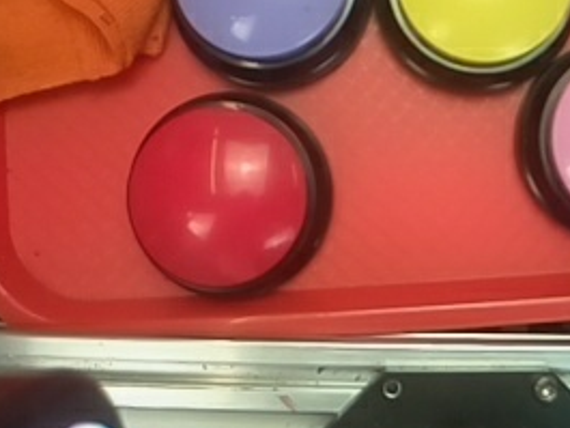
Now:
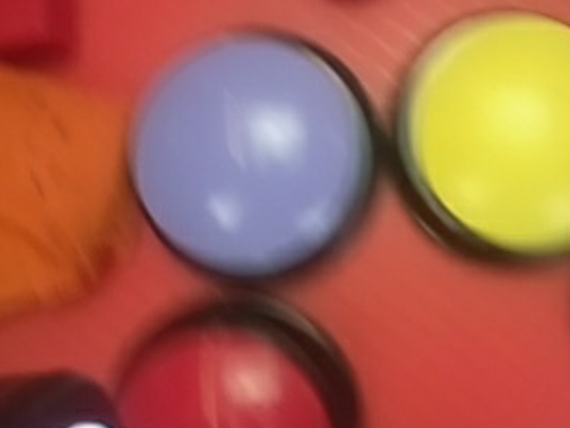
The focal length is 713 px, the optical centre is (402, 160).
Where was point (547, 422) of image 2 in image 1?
[482, 223]
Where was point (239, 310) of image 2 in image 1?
[244, 100]
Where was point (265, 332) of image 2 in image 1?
[264, 115]
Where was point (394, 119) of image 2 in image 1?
out of view
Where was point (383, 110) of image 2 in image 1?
out of view
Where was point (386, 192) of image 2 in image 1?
[371, 28]
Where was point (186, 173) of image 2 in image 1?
out of view
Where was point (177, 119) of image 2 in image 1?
out of view
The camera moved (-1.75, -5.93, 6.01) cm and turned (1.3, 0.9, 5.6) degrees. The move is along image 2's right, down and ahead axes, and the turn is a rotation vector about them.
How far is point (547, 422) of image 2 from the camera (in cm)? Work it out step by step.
Match in image 1: (482, 223)
Lens distortion: small
Without the rotation = (482, 223) rotated by (-1.3, -0.9, -5.6) degrees = (477, 232)
Disparity in y = 232 - 422 = -190 px
Pixels from centre = 232 - 160 = 72 px
Depth = (focal length · move down - pixels from centre · move ahead) / disparity = (713 · (-5.93) - 72 · 6.01) / (-190) = (-4228.09 - 432.72) / (-190) = -4660.81 / (-190) = 24.5 cm
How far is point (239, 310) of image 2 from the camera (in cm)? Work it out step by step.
Match in image 1: (244, 100)
Lens distortion: small
Without the rotation = (244, 100) rotated by (-1.3, -0.9, -5.6) degrees = (228, 132)
Disparity in y = 132 - 310 = -178 px
Pixels from centre = 132 - 160 = -28 px
Depth = (focal length · move down - pixels from centre · move ahead) / disparity = (713 · (-5.93) - (-28) · 6.01) / (-178) = (-4228.09 - (-168.28)) / (-178) = -4059.81 / (-178) = 22.8 cm
